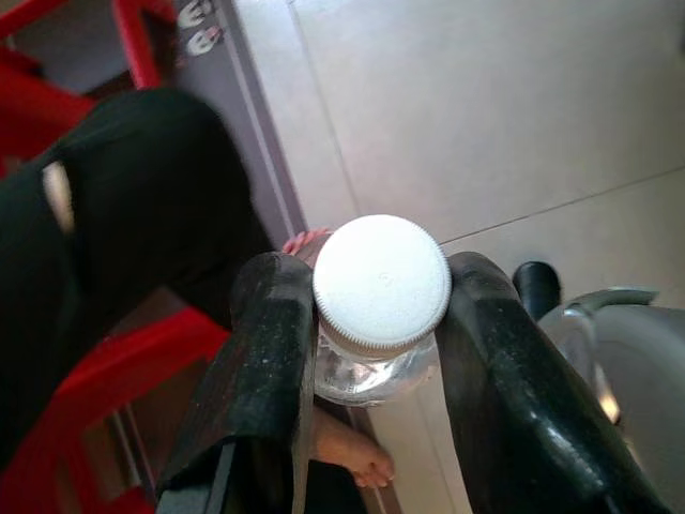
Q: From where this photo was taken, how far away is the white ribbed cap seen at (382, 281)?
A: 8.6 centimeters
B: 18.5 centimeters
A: A: 8.6 centimeters
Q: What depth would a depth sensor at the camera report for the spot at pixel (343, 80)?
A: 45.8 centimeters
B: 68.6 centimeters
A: B: 68.6 centimeters
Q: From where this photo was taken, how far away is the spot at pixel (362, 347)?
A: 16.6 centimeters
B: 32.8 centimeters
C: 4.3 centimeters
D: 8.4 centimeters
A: D: 8.4 centimeters
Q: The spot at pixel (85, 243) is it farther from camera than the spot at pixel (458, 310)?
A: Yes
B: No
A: A: Yes
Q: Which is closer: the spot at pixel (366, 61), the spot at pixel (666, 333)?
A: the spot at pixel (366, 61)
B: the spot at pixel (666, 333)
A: B: the spot at pixel (666, 333)
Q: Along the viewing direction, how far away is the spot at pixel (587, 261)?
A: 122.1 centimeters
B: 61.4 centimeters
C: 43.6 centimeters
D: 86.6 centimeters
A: B: 61.4 centimeters
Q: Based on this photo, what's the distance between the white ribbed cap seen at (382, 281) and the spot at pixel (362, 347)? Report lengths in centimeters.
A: 1.3 centimeters
